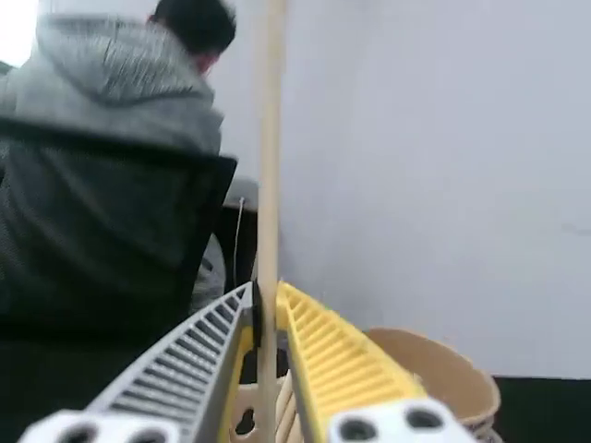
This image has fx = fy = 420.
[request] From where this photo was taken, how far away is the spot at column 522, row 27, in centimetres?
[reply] 89.7
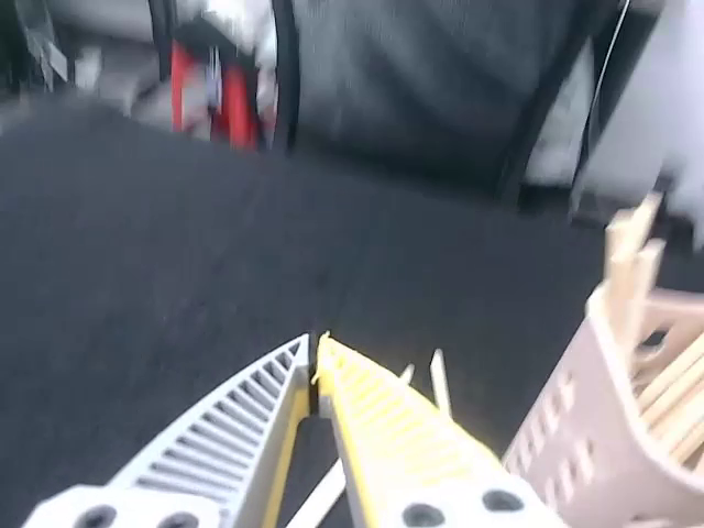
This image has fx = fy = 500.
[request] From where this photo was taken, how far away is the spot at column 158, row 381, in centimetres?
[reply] 32.0
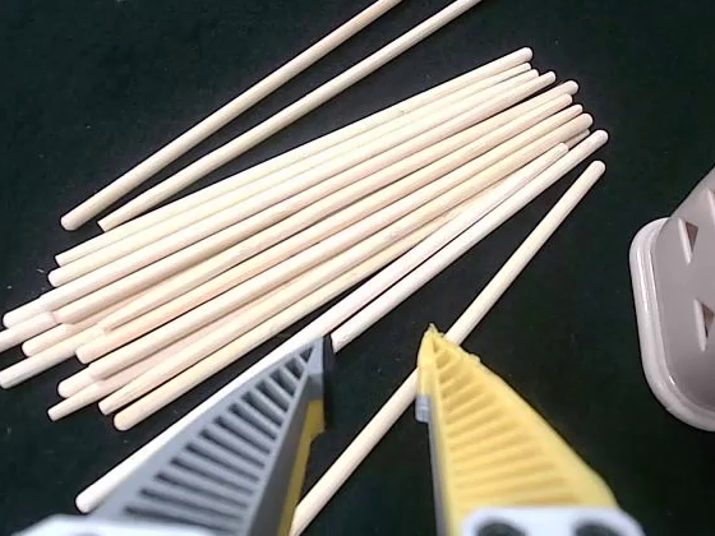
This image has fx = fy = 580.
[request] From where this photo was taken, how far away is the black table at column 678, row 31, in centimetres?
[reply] 24.5
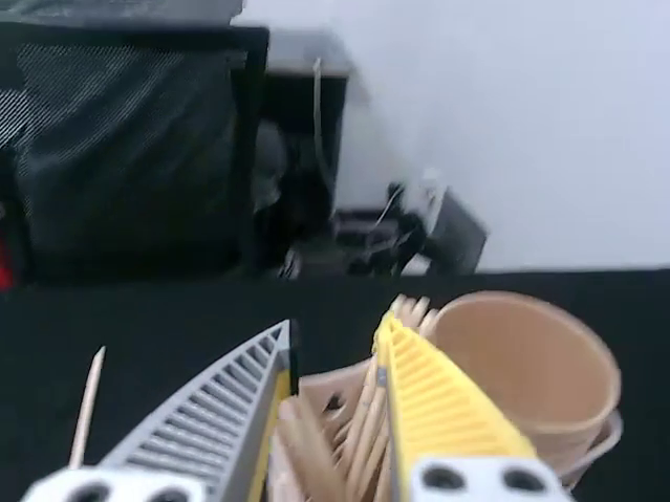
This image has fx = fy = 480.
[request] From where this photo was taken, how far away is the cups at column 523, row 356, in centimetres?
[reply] 23.9
